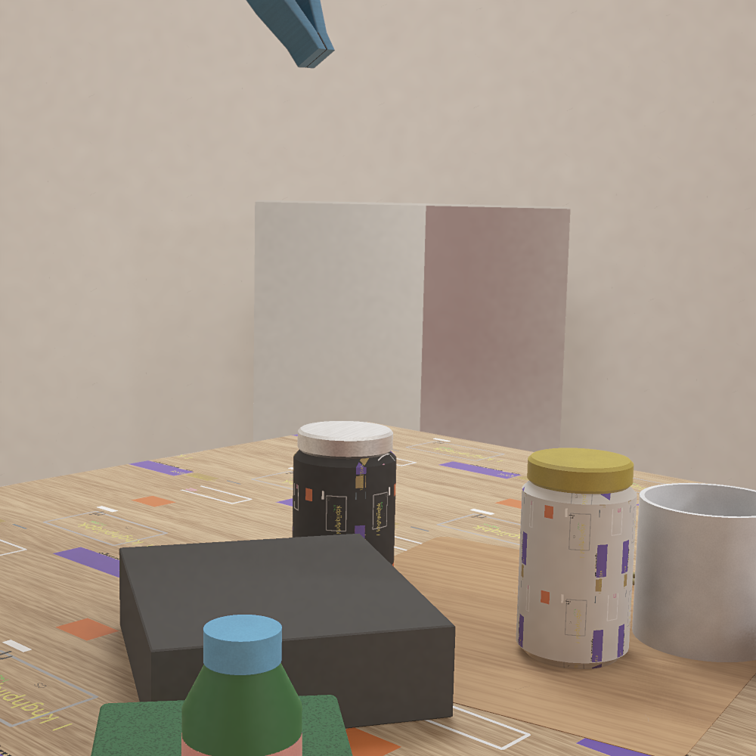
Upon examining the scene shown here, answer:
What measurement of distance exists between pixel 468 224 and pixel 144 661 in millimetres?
1819

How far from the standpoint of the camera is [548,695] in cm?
66.3

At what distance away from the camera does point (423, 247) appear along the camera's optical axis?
2.26 m

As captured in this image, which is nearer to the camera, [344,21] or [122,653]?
[122,653]

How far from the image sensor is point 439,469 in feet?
4.04

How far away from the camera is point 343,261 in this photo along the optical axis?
240.0 centimetres

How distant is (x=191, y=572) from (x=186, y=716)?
249mm

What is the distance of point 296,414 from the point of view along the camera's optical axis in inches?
99.59

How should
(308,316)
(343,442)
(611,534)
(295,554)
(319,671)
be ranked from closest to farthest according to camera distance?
(319,671), (611,534), (295,554), (343,442), (308,316)

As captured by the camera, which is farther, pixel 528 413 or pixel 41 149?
pixel 41 149

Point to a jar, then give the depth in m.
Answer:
(345,482), 0.824 m

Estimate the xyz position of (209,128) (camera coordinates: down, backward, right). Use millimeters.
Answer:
(-643, -3117, -436)

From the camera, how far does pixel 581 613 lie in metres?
0.69

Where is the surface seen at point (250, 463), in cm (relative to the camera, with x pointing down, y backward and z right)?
(8.8, -123.7, -13.1)

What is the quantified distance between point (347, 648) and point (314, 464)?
234 mm

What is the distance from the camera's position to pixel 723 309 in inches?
129.11

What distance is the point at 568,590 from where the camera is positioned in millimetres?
691

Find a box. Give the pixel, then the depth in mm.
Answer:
(320, 611), 640 mm

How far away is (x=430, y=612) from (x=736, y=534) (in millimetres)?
196
